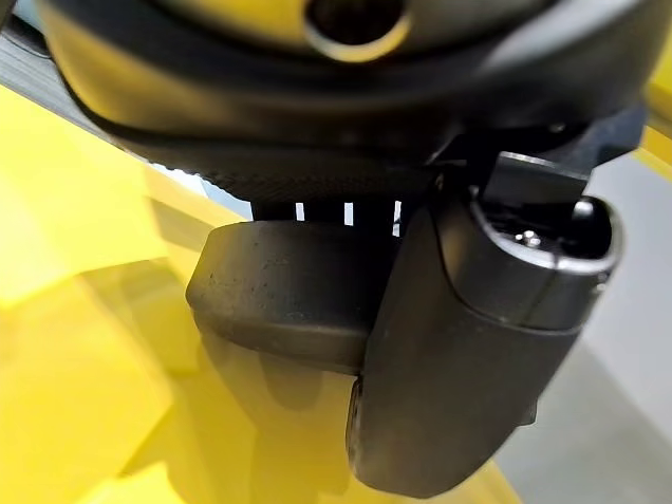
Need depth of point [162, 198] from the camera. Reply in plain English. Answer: Its depth is about 195 millimeters.
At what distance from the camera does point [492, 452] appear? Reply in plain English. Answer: It's about 75 millimeters away.
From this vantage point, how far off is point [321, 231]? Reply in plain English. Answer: I'd say 94 millimeters.
